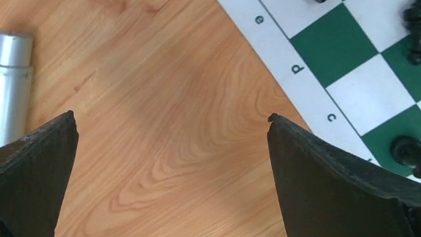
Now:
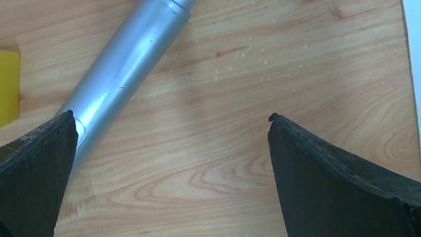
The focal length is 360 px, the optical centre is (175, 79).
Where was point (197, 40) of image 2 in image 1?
[55, 84]
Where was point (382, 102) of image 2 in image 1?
[230, 68]
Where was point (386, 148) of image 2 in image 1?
[257, 108]
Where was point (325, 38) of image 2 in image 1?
[152, 35]
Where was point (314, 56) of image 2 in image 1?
[152, 55]
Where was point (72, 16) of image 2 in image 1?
out of view
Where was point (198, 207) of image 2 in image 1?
[129, 230]
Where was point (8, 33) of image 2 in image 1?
out of view
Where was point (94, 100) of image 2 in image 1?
out of view
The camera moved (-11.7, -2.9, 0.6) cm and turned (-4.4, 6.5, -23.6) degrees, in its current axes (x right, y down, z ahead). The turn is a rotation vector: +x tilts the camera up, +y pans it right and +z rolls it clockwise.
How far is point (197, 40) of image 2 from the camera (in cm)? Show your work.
Same point in image 1: (55, 84)
Lens distortion: small
With the camera's turn undone = (55, 84) rotated by (4.4, -6.5, 23.6) degrees = (22, -3)
Disparity in x = 22 − 197 = -175 px
Pixels from centre = 22 − 175 = -153 px
Depth = (focal length × move right − pixels from centre × move ahead) / disparity = (360 × (-11.7) − (-153) × 0.6) / (-175) = (-4212 − (-91.8)) / (-175) = -4120.2 / (-175) = 23.5 cm
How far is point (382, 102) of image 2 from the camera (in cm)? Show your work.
Same point in image 1: (230, 68)
Lens distortion: small
With the camera's turn undone = (230, 68) rotated by (4.4, -6.5, 23.6) degrees = (195, 56)
Disparity in x = 195 − 382 = -187 px
Pixels from centre = 195 − 175 = 20 px
Depth = (focal length × move right − pixels from centre × move ahead) / disparity = (360 × (-11.7) − 20 × 0.6) / (-187) = (-4212 − 12) / (-187) = -4224 / (-187) = 22.6 cm
